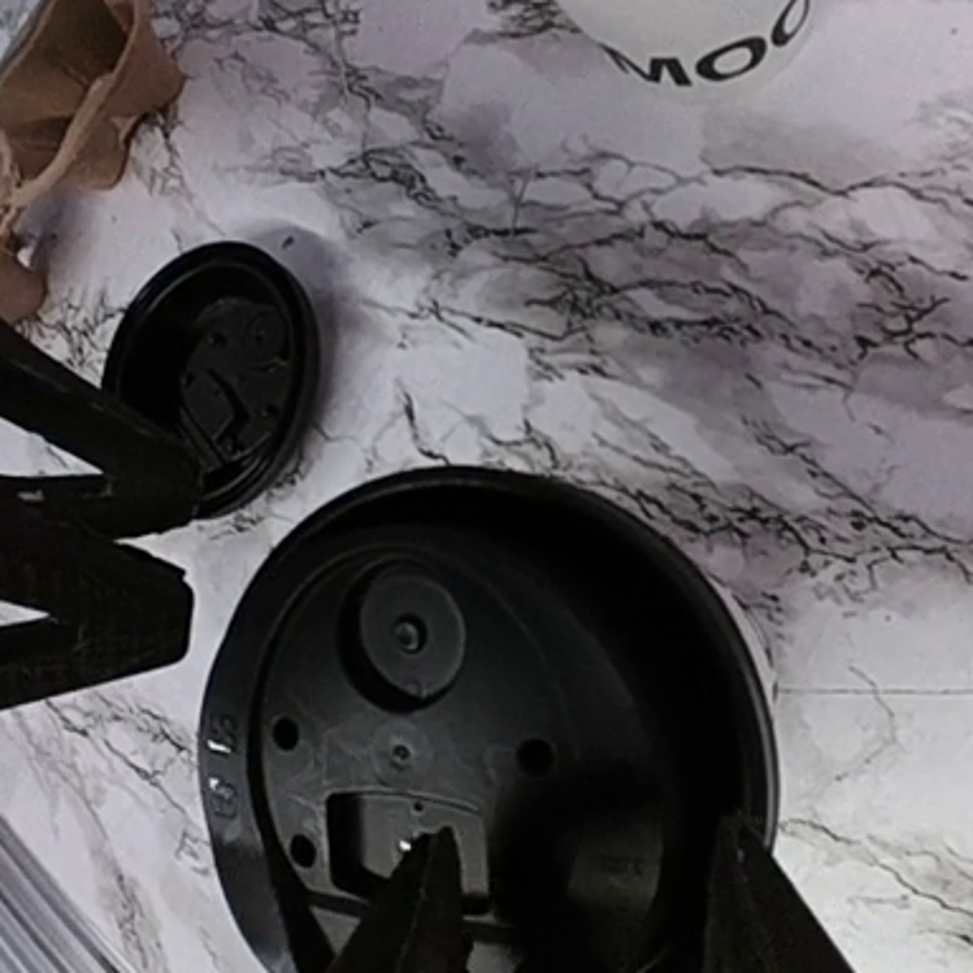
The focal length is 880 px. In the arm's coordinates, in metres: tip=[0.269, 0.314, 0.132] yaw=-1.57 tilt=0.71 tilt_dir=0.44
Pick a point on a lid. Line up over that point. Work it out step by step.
Lid: at (472, 715)
Spot straight below the gripper: (586, 870)
Error right in the image ≈ -0.015 m
Error up in the image ≈ 0.018 m
Image right, in the arm's axes = (cos(yaw), sin(yaw)) = (cos(-1.57), sin(-1.57)) = (0.001, -1.000)
Image up, in the arm's axes = (-sin(yaw), cos(yaw)) = (1.000, 0.001)
Move = error right × image right + error up × image up = -0.015 × (0.001, -1.000) + 0.018 × (1.000, 0.001) = (0.018, 0.015) m
Goal = tip + move = (0.269, 0.314) + (0.018, 0.015) = (0.287, 0.329) m
Length of the move = √(0.018² + 0.015²) = 0.023 m
Lined up to begin with (within 0.02 m)? 0.023 ≥ 0.02, so no
